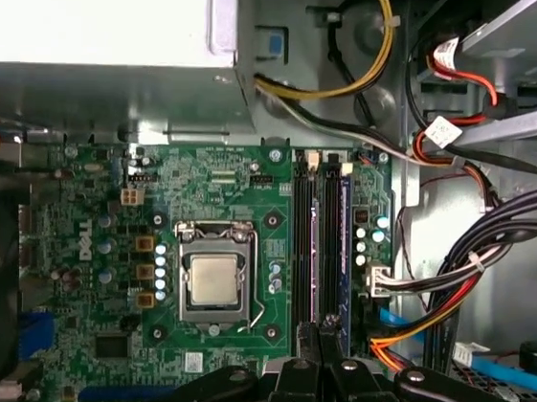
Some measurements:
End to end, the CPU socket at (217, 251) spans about 2.6 in.
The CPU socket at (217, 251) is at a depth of 9.7 in.
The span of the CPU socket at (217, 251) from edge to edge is 1.8 in.
